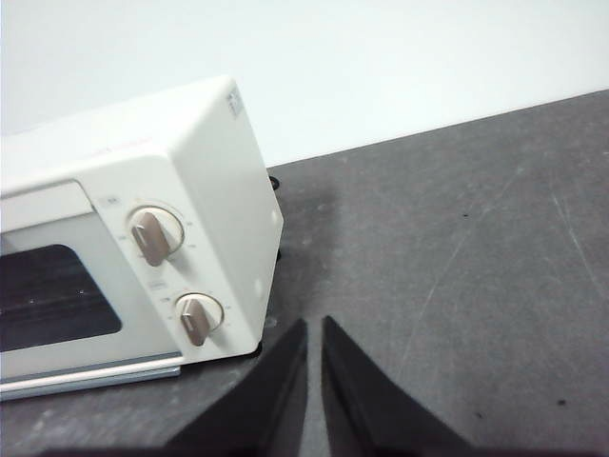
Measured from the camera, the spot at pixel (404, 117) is 712 mm away.
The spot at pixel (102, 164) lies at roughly 265 mm from the camera.
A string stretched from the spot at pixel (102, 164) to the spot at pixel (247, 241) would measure 135 mm.
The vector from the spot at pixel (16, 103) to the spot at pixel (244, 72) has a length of 382 mm.
